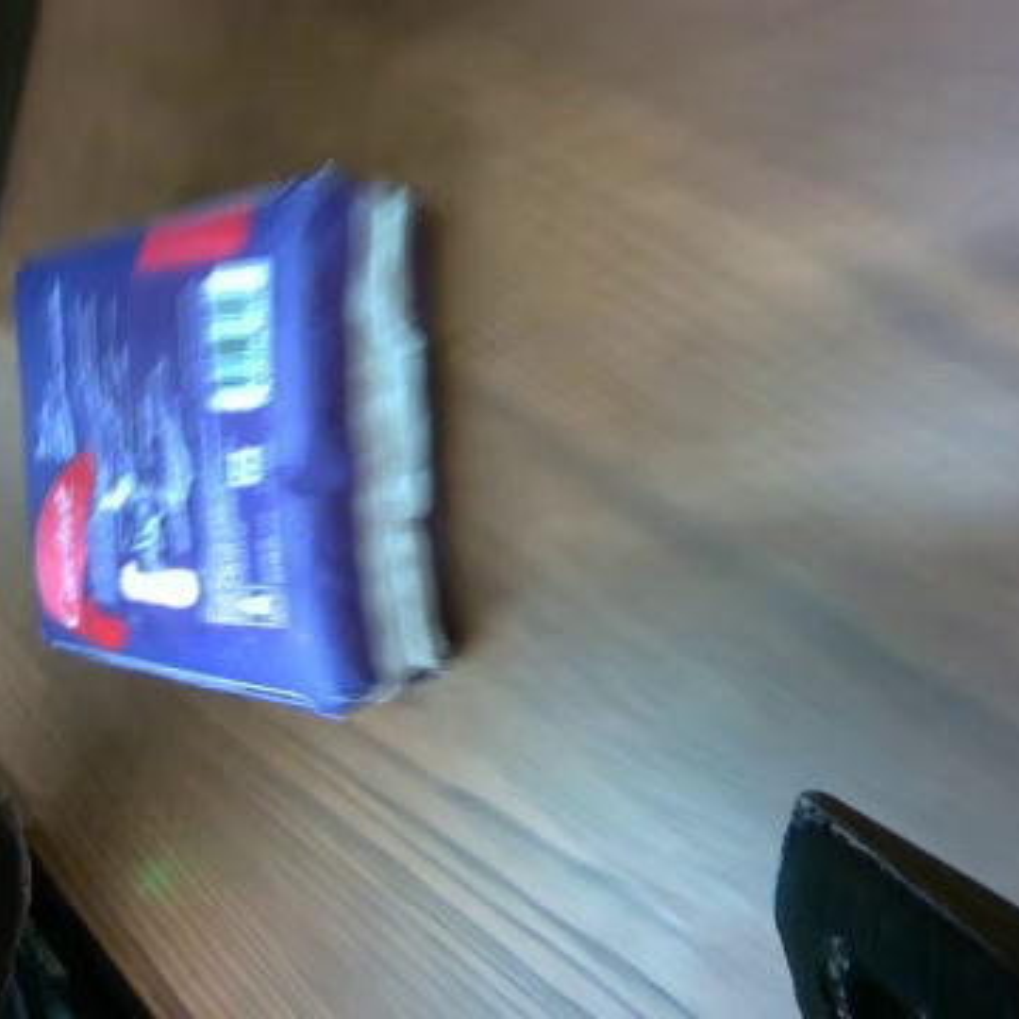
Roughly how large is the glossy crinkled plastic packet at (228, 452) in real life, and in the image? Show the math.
True size: about 12.0 cm
Edge pixels: (211, 207), (245, 693)
Size in the image = sqrt((245 - 211)^2 + (693 - 207)^2) = 487 px
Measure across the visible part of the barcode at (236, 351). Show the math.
True size: about 3.4 cm
Edge pixels: (236, 264), (236, 409)
Size in the image = 409 - 264 = 145 px
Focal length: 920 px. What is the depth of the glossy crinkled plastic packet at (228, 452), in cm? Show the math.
Distance = focal length * true size / size in the image = 920 * 12.0 / 487 = 22.7 cm
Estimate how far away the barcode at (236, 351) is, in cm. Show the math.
Distance = focal length * true size / size in the image = 920 * 3.4 / 145 = 21.6 cm
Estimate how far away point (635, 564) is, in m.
0.223
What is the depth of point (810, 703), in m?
0.201
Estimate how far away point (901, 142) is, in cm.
18.0
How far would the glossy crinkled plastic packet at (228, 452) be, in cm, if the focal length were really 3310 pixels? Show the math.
Distance = focal length * true size / size in the image = 3310 * 12.0 / 487 = 81.6 cm
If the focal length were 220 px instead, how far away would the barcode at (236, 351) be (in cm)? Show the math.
Distance = focal length * true size / size in the image = 220 * 3.4 / 145 = 5.2 cm
